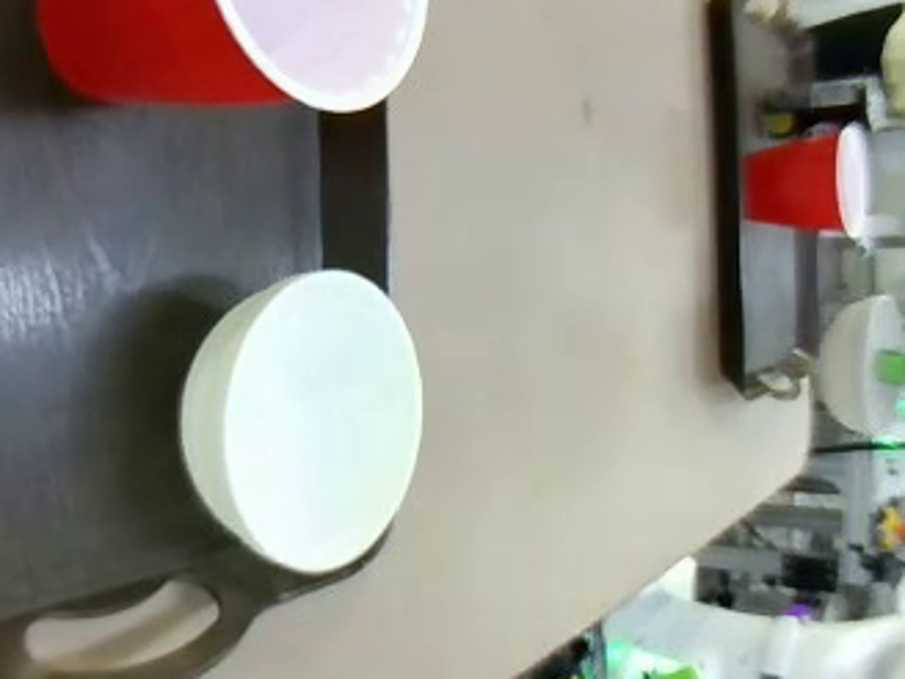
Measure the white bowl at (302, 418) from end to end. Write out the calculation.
Real span ≈ 11.4 cm
Opposite edges: (300, 274), (300, 575)
Span in pixels = 575 − 274 = 301 px
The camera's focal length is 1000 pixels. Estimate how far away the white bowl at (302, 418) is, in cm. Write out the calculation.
Depth = focal length × real span ÷ span in pixels = 1000 × 11.4 ÷ 301 = 37.9 cm
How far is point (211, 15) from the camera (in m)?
0.256
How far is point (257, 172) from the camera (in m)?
0.448
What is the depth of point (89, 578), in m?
0.379
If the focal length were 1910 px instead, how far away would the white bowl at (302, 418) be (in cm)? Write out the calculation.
Depth = focal length × real span ÷ span in pixels = 1910 × 11.4 ÷ 301 = 72.3 cm
